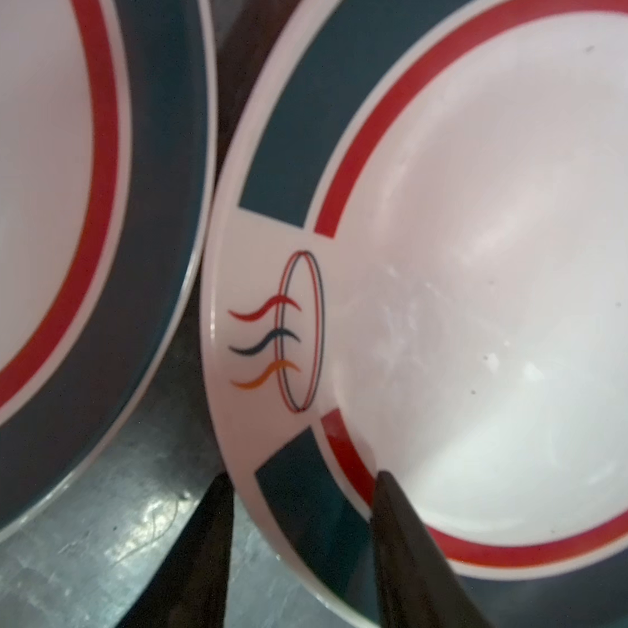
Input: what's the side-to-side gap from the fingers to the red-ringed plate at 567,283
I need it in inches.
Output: It comes to 2.9 inches to the right.
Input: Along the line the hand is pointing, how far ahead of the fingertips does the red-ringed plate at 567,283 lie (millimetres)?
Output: Roughly 27 millimetres ahead of the tips.
